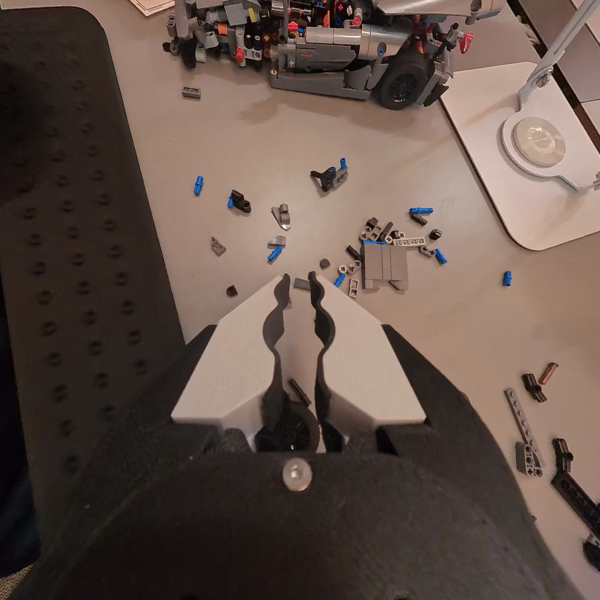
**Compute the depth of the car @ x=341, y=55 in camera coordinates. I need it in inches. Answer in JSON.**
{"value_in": 9}

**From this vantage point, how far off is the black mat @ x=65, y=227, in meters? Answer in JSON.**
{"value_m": 0.18}

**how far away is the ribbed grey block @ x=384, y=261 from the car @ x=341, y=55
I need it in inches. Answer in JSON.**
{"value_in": 8}

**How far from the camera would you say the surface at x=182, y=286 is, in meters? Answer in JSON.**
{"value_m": 0.20}

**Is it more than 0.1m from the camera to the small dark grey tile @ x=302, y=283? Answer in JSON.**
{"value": true}

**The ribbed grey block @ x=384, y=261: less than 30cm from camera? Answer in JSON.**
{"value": true}

